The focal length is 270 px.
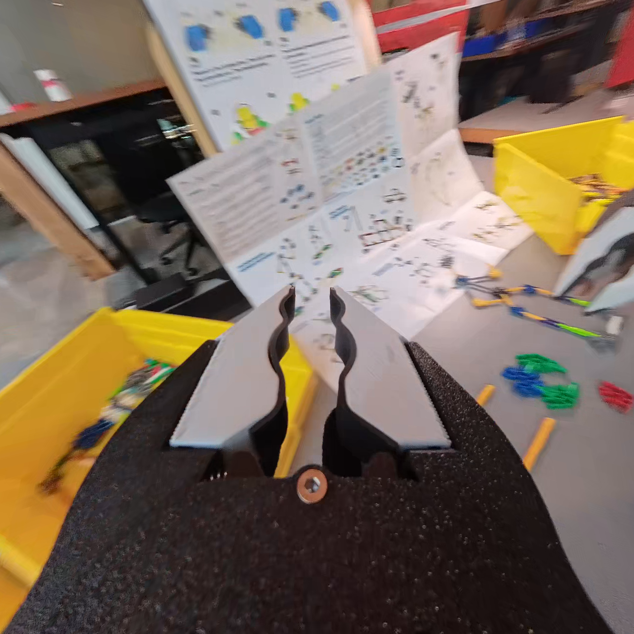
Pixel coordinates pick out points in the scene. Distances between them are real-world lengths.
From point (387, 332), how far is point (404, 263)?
0.408 m

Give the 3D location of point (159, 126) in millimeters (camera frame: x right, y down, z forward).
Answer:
(-1015, -1229, 1720)

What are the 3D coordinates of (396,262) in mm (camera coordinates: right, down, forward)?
(144, -99, 481)

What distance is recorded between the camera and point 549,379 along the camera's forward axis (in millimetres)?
285

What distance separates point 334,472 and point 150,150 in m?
2.243

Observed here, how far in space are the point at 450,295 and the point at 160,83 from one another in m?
1.576

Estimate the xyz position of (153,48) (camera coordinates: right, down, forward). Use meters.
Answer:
(-0.192, -0.315, 0.312)

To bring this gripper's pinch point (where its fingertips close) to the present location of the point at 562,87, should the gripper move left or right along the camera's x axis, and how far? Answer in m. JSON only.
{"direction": "right", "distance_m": 0.747}

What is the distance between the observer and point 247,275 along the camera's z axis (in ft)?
1.417

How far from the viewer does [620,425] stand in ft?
0.802

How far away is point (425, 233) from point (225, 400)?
548 mm

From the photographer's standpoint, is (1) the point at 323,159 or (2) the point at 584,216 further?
(2) the point at 584,216

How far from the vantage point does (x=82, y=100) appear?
108.2 centimetres

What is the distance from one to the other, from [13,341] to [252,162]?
2471 millimetres

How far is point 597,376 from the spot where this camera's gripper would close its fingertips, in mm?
328

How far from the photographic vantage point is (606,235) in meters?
0.250

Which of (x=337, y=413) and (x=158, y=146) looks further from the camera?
(x=158, y=146)

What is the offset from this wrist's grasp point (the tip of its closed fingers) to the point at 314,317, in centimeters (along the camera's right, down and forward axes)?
(-0.4, 1.6, 26.3)

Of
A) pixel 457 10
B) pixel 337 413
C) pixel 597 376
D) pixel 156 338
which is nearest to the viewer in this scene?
pixel 337 413

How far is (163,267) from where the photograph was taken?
2.158m

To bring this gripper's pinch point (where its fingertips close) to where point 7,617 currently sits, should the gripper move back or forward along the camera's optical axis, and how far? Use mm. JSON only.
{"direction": "forward", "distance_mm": 33}

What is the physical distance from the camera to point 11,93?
7.396ft

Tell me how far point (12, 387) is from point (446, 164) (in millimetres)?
760

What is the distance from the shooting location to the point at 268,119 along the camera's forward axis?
382 mm

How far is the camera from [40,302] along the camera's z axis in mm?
2114

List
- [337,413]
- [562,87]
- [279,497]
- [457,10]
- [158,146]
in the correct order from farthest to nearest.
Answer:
[158,146] → [562,87] → [457,10] → [337,413] → [279,497]

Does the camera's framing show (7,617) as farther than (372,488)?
Yes
